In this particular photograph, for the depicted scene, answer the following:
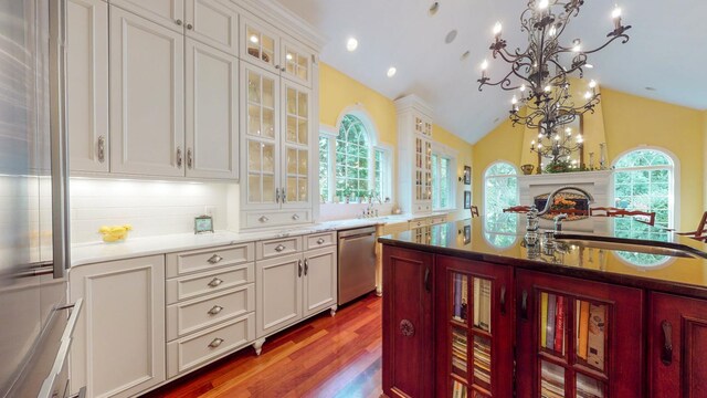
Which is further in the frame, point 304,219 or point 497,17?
point 497,17

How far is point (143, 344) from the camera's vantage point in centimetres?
155

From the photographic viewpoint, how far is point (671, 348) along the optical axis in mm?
727

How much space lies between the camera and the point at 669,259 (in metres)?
1.00

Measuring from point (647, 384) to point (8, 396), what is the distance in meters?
1.49

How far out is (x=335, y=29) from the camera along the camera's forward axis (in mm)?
2965

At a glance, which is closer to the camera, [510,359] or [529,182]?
[510,359]

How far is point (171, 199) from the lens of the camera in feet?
7.07

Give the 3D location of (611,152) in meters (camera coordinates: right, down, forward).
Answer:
(6.24, -1.14, 6.36)

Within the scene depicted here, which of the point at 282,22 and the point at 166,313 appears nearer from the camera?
the point at 166,313

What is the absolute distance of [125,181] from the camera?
1.93 metres

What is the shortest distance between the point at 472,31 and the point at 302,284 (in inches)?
176

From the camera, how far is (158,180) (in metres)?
1.84

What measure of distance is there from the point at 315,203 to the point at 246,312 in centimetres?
123

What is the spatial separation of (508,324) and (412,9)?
354 cm

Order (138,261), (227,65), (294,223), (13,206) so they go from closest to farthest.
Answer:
(13,206) → (138,261) → (227,65) → (294,223)

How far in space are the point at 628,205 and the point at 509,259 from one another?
7793 millimetres

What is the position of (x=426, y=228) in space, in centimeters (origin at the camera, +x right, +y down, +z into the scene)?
(53, 21, 190)

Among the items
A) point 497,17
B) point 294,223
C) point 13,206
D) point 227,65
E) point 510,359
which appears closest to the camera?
point 13,206

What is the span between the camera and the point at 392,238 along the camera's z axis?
1472mm

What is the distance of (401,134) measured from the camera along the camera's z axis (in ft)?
15.5

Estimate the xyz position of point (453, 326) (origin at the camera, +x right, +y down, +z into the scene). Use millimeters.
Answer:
(458, 585, 1205)

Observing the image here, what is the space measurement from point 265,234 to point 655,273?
2142 millimetres
